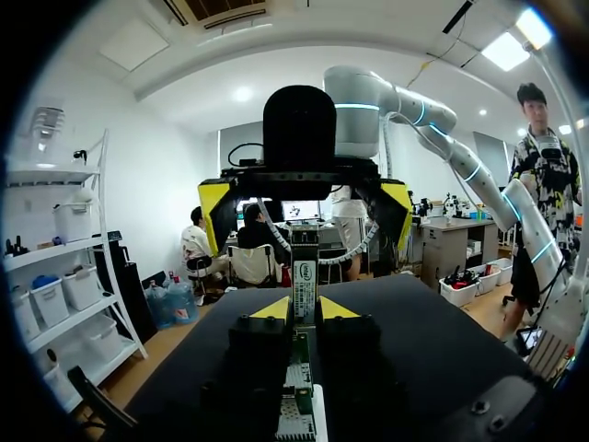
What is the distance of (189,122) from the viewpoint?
236.3 cm

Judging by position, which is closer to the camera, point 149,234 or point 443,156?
point 443,156

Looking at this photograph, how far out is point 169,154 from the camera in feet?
7.22

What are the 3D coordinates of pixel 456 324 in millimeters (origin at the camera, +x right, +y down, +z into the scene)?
(341, 221, 287)

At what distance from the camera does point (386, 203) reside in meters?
0.10

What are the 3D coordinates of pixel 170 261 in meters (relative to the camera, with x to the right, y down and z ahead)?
(-1.853, 0.498, 2.211)

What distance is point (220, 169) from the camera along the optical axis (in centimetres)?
310.9

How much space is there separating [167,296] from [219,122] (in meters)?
2.69

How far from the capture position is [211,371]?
0.26m

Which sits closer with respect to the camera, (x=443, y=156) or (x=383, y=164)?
(x=443, y=156)

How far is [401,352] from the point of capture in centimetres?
27.3

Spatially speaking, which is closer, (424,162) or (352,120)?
(352,120)

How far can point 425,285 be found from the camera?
506mm

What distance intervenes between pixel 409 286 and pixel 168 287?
6.625ft

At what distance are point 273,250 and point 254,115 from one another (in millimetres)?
2205

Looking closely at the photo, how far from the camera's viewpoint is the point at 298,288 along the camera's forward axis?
10.9 cm

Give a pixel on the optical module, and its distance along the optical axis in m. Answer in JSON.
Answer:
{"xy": [304, 277], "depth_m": 0.108}

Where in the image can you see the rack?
[317, 419]

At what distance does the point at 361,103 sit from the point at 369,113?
0.069 ft
